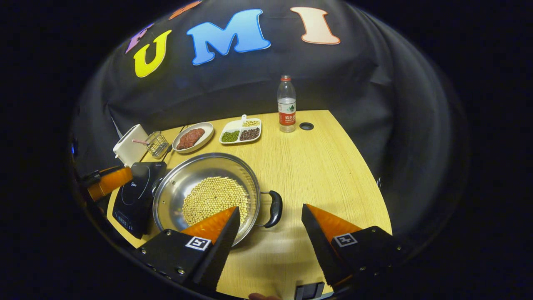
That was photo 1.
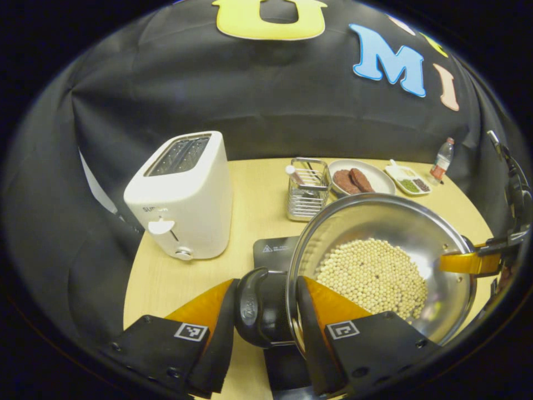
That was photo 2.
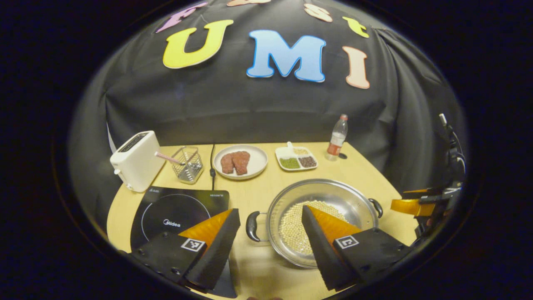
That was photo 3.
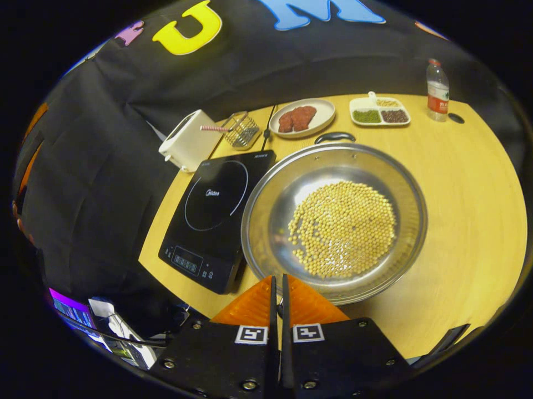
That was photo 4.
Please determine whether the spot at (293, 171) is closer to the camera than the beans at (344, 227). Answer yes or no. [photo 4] No
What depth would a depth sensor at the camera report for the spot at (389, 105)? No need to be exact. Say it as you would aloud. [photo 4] Three hundred fifty-six millimetres
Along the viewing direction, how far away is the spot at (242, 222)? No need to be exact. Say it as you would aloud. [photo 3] Three hundred eleven millimetres
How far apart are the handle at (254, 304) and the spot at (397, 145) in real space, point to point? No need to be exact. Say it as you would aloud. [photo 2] Eight hundred three millimetres
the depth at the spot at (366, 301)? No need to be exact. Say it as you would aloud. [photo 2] One hundred sixty-one millimetres
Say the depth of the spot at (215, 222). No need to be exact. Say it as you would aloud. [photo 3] One hundred twelve millimetres
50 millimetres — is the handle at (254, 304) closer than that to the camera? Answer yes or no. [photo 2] No
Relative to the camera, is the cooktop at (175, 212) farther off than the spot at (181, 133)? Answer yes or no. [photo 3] No
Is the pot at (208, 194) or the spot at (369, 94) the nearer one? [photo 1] The pot at (208, 194)
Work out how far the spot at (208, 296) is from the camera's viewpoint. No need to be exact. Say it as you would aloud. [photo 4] Three hundred thirteen millimetres
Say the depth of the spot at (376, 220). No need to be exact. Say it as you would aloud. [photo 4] Two hundred thirty-two millimetres
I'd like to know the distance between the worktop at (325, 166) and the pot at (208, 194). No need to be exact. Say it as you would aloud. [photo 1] Three hundred twenty-two millimetres
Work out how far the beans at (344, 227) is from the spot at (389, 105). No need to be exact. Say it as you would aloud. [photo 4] Four hundred forty-two millimetres
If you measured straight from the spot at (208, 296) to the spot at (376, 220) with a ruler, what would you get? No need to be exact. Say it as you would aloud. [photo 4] Three hundred sixty-four millimetres
